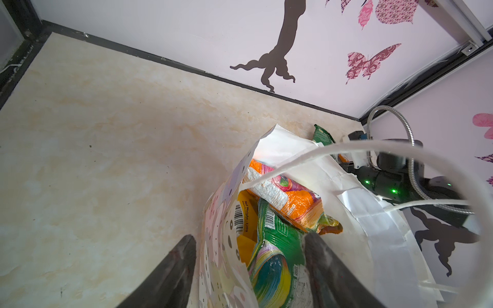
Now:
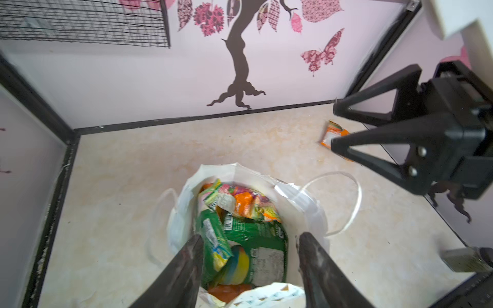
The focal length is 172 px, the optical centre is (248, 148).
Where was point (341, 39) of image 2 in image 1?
[390, 55]
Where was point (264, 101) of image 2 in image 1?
[289, 89]
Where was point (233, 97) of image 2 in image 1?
[262, 70]
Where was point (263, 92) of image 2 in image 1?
[293, 79]
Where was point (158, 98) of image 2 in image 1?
[177, 30]
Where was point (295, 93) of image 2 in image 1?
[321, 94]
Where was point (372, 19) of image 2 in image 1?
[426, 48]
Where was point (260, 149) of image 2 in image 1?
hidden
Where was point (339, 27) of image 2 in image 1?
[397, 41]
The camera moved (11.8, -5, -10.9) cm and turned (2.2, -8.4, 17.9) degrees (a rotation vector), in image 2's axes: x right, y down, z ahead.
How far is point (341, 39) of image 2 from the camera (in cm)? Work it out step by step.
In image 1: (390, 55)
Lens distortion: small, but non-square pixels can throw off triangulation
Estimated depth ≈ 66.4 cm
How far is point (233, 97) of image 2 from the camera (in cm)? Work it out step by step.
In image 1: (262, 70)
Lens distortion: small, but non-square pixels can throw off triangulation
Estimated depth ≈ 70.6 cm
